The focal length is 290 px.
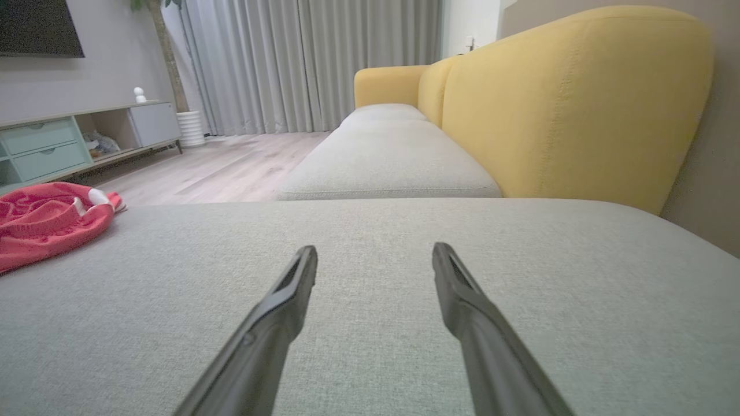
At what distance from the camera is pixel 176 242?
0.361 metres

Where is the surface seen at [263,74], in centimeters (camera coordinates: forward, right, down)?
(349.4, -132.7, -194.1)

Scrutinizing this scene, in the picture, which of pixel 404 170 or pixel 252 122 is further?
pixel 252 122

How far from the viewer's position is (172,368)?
20.6cm

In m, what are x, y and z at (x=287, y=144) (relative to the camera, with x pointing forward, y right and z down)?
(2.998, -0.873, -0.914)

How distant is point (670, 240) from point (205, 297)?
0.532 metres

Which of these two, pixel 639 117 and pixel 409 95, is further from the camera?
pixel 409 95

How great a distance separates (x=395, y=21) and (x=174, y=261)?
12.467 feet

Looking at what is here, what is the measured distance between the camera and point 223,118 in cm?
372.7

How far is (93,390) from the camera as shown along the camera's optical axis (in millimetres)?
194

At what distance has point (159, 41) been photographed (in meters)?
2.925

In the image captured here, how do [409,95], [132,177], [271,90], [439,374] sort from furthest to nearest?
[271,90]
[409,95]
[132,177]
[439,374]

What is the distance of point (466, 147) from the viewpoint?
106.2 cm

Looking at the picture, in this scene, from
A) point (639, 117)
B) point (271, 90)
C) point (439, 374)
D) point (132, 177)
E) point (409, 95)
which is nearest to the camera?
point (439, 374)

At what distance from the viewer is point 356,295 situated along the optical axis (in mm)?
258

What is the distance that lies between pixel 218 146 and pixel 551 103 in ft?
10.987

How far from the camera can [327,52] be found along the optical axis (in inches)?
132.44

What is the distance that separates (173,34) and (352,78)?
6.887 feet

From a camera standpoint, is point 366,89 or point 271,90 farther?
point 271,90

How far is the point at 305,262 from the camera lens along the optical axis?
99 millimetres

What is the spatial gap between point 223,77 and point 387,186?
3886mm

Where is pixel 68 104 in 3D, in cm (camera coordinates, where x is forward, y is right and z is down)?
(205.1, -230.6, -96.8)

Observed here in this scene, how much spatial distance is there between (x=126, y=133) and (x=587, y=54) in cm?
306.7
